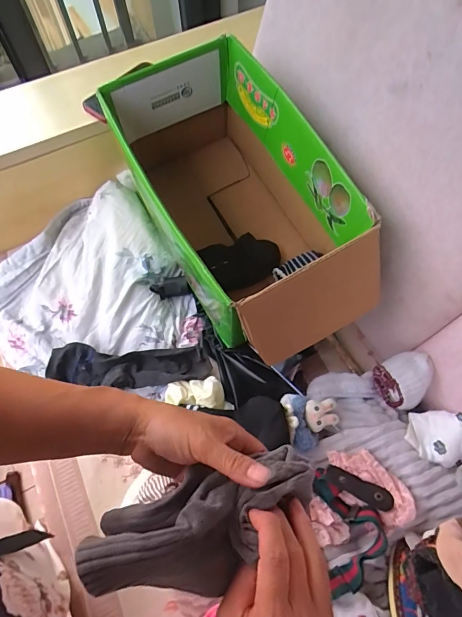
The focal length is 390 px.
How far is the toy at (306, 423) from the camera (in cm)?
59.3
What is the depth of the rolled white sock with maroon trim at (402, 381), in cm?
59.5
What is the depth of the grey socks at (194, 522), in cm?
28.1
